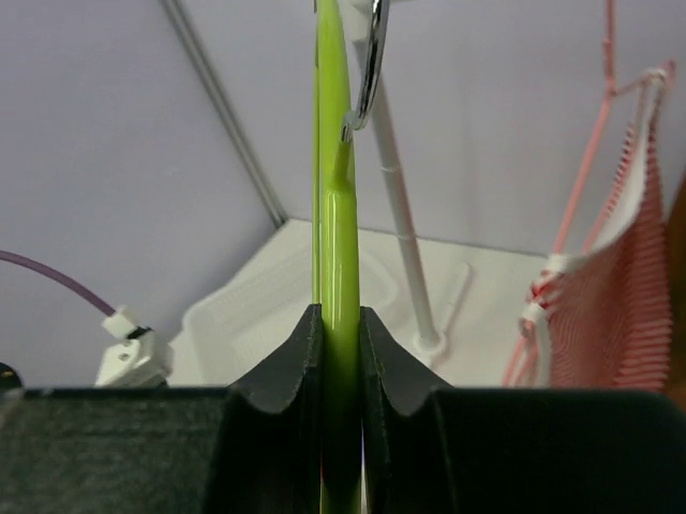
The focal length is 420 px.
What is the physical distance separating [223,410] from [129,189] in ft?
2.937

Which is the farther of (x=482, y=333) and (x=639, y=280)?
(x=482, y=333)

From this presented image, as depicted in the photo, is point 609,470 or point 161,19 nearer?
point 609,470

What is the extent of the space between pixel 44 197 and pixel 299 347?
2.596 feet

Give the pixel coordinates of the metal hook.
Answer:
(371, 64)

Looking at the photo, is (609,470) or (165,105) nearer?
(609,470)

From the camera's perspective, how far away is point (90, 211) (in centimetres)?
76.5

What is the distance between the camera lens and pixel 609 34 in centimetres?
47.7

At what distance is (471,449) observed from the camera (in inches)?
1.22

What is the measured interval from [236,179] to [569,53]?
0.741 m

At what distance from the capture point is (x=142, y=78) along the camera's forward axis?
792 mm

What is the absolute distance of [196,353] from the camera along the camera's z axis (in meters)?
0.699

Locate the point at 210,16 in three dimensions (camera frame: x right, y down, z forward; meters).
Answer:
(-0.259, -0.464, 0.786)

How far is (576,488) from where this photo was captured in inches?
1.15

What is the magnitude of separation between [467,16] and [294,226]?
0.658m

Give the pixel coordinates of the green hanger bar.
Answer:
[334, 161]

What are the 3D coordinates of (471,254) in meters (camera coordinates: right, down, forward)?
(0.243, -0.014, 0.823)

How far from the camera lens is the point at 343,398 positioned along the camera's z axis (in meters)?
0.114

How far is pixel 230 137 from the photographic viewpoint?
976mm
